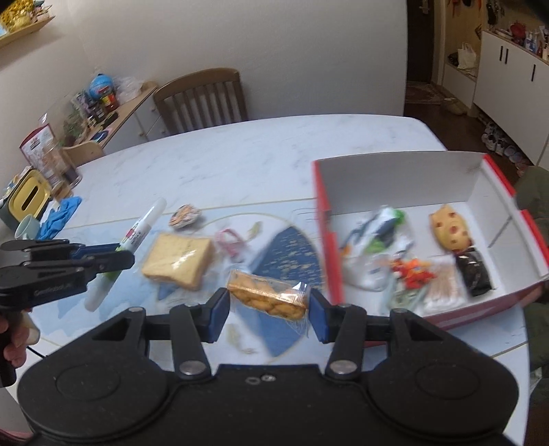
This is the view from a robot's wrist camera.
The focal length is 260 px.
* **camera-to-worktop at (240, 154) distance:** 53.5 cm.
* **camera range to the red box at (480, 192):** 30.3 cm.
* **range to the point at (473, 117):** 177.3 cm.
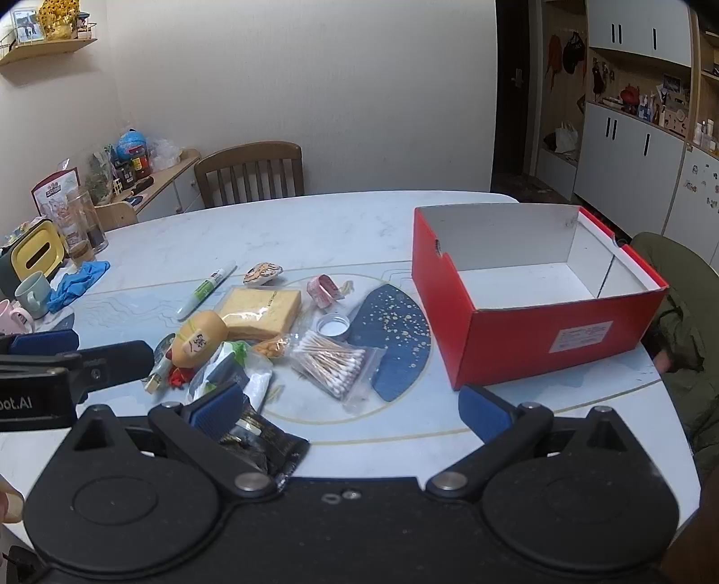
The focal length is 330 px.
* **camera-to-point at (113, 500) distance:** 4.1 cm.
* **camera range to the box at (553, 337):** 28.7 cm.
* **range to the point at (184, 182):** 109.3 cm.
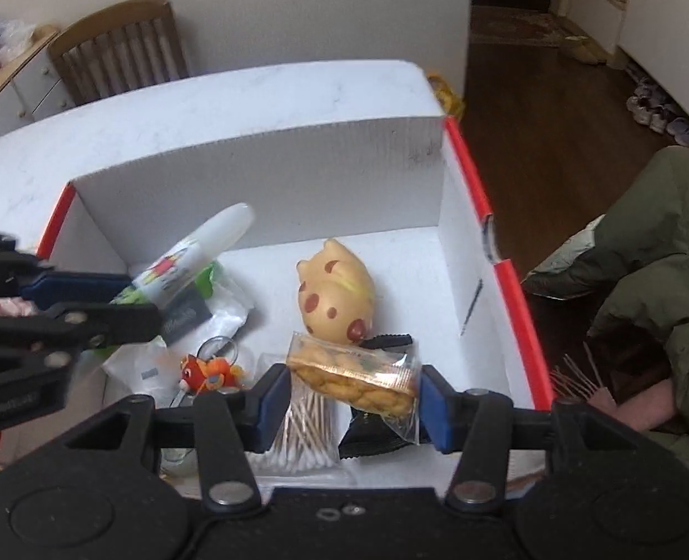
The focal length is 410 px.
* **camera-to-yellow spotted toy at (336, 291) distance:** 24.3 cm.
* **camera range to the box at (308, 174):** 28.1 cm.
* **range to the wooden chair at (118, 48):** 99.6 cm.
